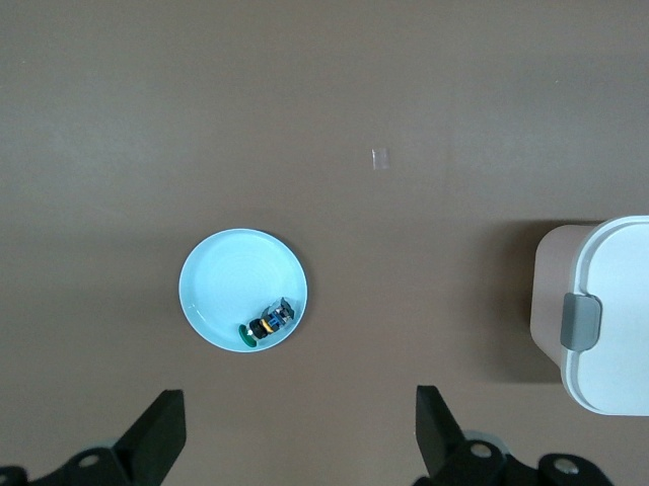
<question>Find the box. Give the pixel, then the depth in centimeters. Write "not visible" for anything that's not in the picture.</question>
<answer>(609, 314), 43.3 centimeters</answer>
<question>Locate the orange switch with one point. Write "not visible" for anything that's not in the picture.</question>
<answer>not visible</answer>
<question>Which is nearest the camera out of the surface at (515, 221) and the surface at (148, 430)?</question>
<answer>the surface at (148, 430)</answer>
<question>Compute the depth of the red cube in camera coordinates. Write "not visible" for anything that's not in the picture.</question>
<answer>not visible</answer>
